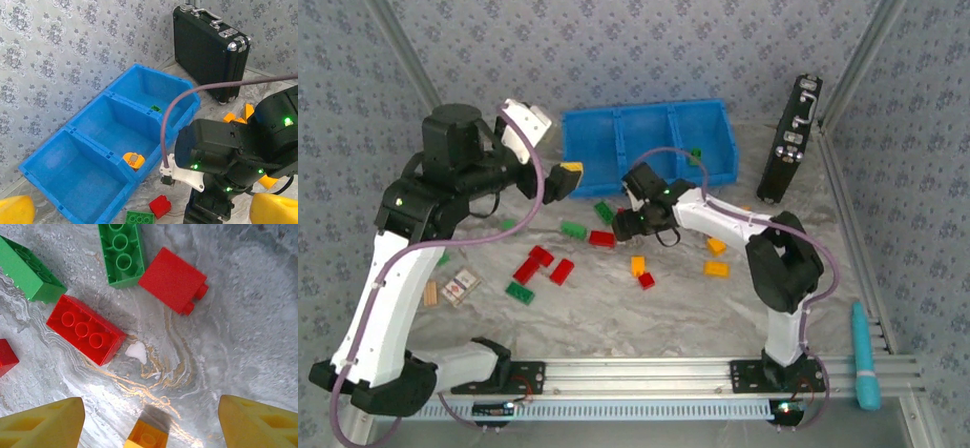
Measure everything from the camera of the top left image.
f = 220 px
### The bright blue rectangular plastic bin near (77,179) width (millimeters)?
My estimate is 253 mm.

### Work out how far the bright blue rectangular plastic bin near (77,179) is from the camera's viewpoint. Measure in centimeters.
59.4 cm or so.

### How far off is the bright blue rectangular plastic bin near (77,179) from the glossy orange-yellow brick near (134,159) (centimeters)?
Around 17.0 cm, point to point.

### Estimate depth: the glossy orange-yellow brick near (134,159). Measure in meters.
Maybe 0.567 m.

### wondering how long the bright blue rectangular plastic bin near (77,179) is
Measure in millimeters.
Around 457 mm long.

